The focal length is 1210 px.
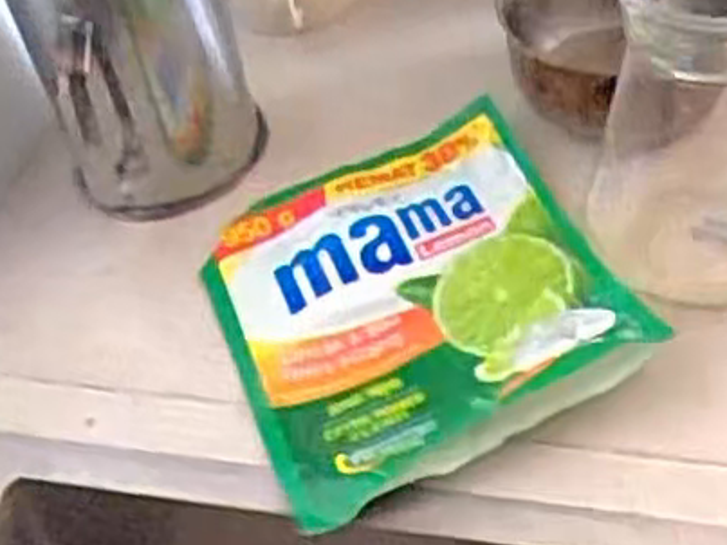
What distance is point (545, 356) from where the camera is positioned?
0.620 meters

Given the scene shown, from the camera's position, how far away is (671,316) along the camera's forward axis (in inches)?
24.39

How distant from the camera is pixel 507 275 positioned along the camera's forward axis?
677mm

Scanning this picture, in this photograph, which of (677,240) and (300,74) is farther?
(300,74)

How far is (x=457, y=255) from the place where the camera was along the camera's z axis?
69.2cm

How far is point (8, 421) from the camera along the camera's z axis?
2.180 ft

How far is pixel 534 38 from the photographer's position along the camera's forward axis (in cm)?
79.2

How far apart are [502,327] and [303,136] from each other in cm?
27.4

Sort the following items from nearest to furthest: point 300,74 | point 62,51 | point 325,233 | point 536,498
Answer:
point 536,498 < point 62,51 < point 325,233 < point 300,74

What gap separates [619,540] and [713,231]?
0.630 feet

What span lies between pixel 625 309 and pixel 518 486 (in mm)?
110

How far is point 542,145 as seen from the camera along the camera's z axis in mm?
767

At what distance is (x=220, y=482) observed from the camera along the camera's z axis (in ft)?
2.029

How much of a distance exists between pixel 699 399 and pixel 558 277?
11.1cm

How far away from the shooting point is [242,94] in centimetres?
76.4

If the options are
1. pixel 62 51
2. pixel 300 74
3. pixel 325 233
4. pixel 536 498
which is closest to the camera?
pixel 536 498

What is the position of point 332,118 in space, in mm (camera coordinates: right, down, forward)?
(-21, -109, 858)

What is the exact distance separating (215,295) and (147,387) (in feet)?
0.218

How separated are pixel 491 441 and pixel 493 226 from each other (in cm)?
16.0

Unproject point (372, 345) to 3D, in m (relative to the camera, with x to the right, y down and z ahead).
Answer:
(0.005, 0.039, 0.657)

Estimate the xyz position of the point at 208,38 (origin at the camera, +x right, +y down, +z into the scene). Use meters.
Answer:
(-0.090, -0.137, 0.720)

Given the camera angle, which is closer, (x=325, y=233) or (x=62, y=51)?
(x=62, y=51)

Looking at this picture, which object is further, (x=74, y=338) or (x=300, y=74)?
(x=300, y=74)
